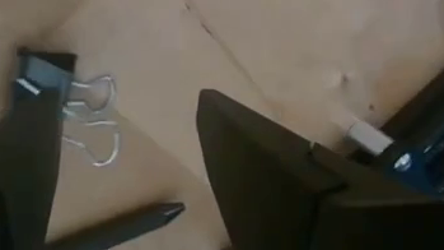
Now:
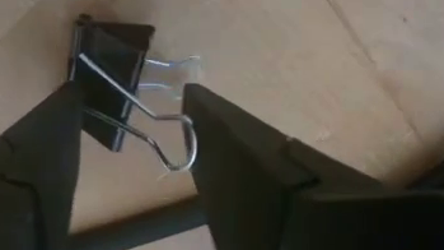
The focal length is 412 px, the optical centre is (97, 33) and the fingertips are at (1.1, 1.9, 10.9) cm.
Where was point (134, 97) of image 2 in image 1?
[66, 109]
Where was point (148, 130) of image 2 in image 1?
[78, 136]
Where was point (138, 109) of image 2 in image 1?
[71, 119]
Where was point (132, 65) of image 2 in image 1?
[62, 85]
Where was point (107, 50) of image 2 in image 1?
[42, 73]
